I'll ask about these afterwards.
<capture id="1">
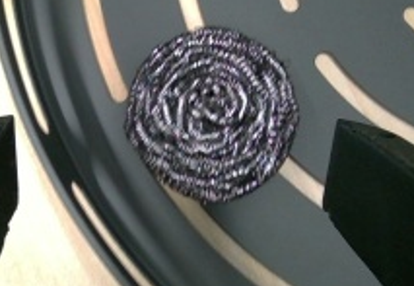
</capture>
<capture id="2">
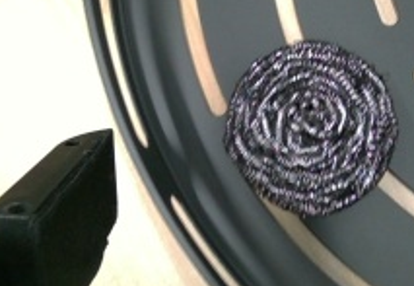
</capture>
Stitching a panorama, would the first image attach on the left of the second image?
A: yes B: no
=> B
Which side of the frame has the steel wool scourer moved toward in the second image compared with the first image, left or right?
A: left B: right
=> B
